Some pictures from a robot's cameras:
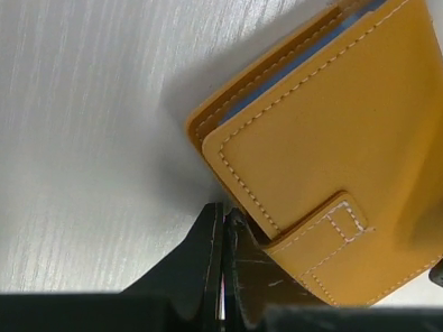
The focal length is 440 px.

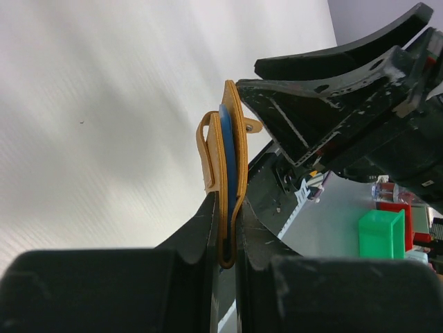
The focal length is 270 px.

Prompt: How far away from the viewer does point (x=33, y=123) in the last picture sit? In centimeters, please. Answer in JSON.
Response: {"result_cm": 20.6}

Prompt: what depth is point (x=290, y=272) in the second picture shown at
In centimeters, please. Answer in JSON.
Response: {"result_cm": 3.2}

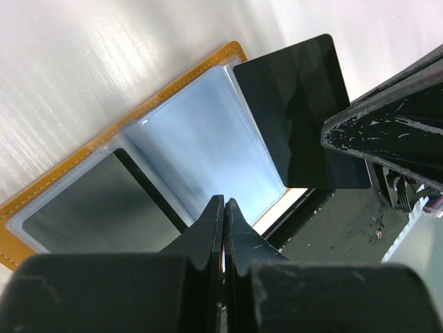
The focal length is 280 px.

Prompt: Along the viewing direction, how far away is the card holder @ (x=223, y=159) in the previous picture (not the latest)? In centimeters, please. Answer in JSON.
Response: {"result_cm": 11.9}

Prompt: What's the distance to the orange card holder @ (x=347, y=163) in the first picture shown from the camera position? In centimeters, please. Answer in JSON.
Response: {"result_cm": 12.7}

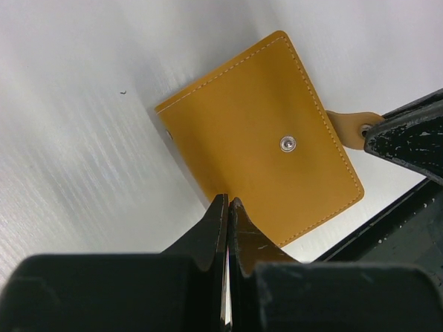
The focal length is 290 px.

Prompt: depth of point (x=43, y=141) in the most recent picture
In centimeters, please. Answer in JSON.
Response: {"result_cm": 13.9}

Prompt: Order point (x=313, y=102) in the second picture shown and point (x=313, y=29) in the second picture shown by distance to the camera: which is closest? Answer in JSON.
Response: {"result": "point (x=313, y=102) in the second picture shown"}

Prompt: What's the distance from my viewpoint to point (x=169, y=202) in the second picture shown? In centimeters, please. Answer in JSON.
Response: {"result_cm": 29.8}

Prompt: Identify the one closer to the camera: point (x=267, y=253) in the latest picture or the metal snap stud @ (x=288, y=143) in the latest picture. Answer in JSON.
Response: {"result": "point (x=267, y=253) in the latest picture"}

